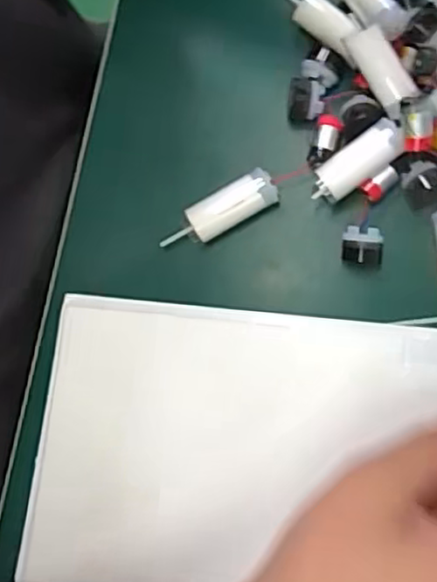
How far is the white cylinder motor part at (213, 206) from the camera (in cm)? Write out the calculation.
Opposite edges: (159, 246), (273, 182)
True size ≈ 7.0 cm
Apparent size = sqrt((273 - 159)^2 + (246 - 182)^2) = 131 px
Focal length ≈ 660 px
Distance from the camera = focal length * true size / apparent size = 660 * 7.0 / 131 = 35.3 cm
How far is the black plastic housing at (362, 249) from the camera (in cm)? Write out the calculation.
Opposite edges: (362, 226), (362, 267)
True size ≈ 2.2 cm
Apparent size = 267 - 226 = 41 px
Distance from the camera = focal length * true size / apparent size = 660 * 2.2 / 41 = 35.4 cm
